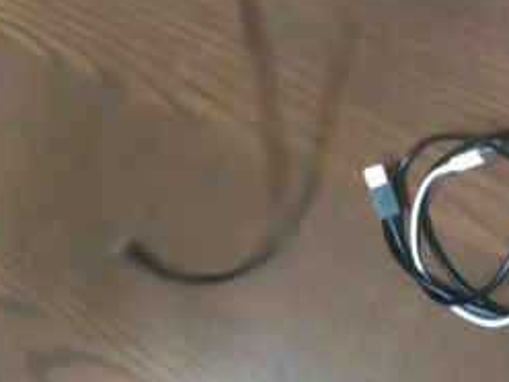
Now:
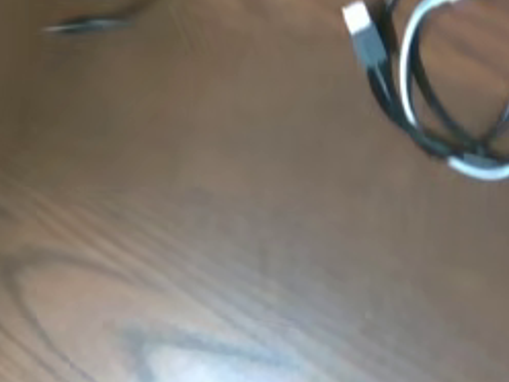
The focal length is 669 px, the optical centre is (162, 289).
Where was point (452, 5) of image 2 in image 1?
[458, 174]
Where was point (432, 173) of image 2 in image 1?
[436, 317]
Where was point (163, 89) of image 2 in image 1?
[199, 218]
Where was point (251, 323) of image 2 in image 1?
out of view
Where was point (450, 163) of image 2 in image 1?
[453, 310]
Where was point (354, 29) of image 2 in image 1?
[372, 185]
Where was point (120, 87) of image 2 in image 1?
[160, 212]
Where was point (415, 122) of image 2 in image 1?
[423, 270]
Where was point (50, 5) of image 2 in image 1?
[104, 135]
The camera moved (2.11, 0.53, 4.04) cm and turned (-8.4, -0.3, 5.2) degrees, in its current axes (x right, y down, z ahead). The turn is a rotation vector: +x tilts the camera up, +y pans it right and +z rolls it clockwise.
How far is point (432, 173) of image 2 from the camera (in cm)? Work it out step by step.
In image 1: (436, 317)
Lens distortion: small
With the camera's turn undone = (436, 317) rotated by (8.4, 0.3, -5.2) degrees = (439, 193)
Disparity in y = 193 - 173 = 20 px
Pixels from centre = 193 - 289 = -96 px
Depth = (focal length × move down - pixels from centre × move ahead) / disparity = (669 × 0.53 - (-96) × 4.04) / 20 = (354.57 - (-387.84)) / 20 = 742.41 / 20 = 37.1 cm
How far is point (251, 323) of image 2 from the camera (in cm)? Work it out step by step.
In image 1: out of view, so can't triangulate
Depth ≈ 40.4 cm
